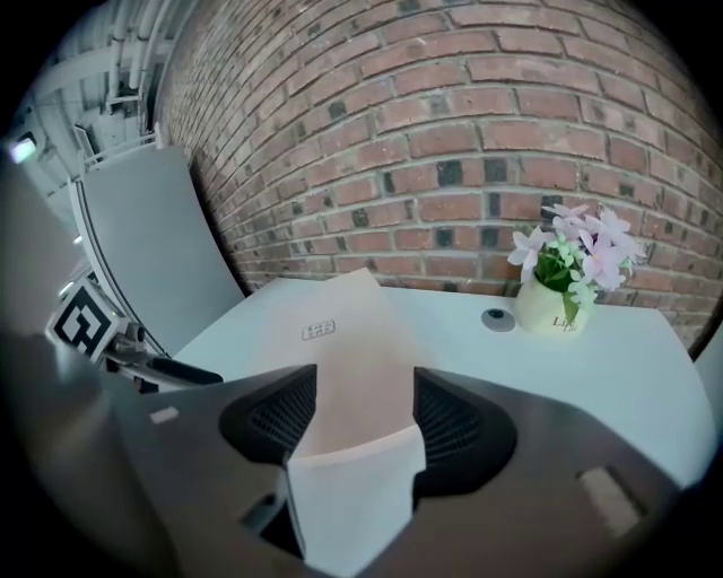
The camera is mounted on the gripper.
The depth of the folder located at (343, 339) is 0.212m.
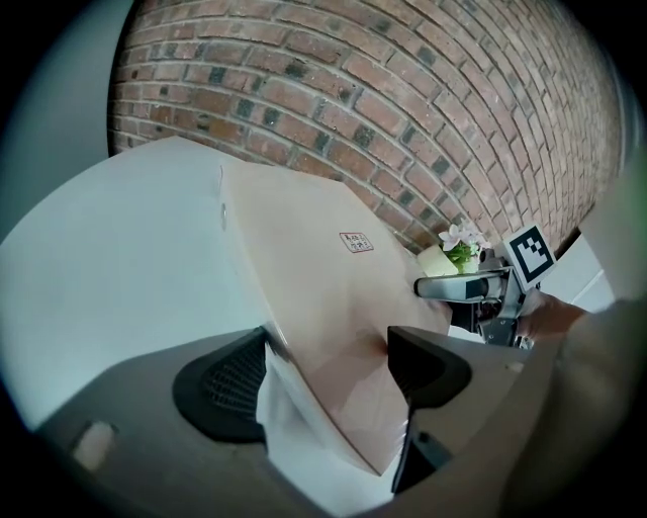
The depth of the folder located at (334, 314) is 0.088m.
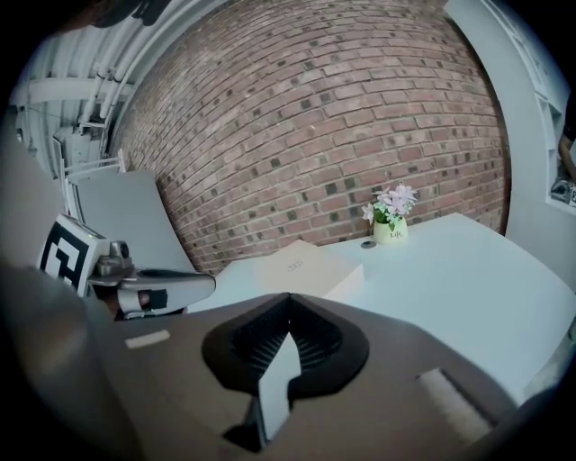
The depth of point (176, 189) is 0.689m.
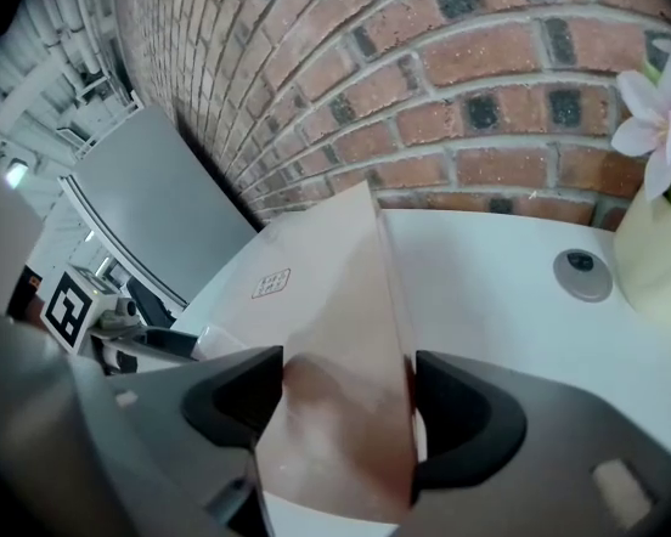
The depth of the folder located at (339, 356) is 0.087m.
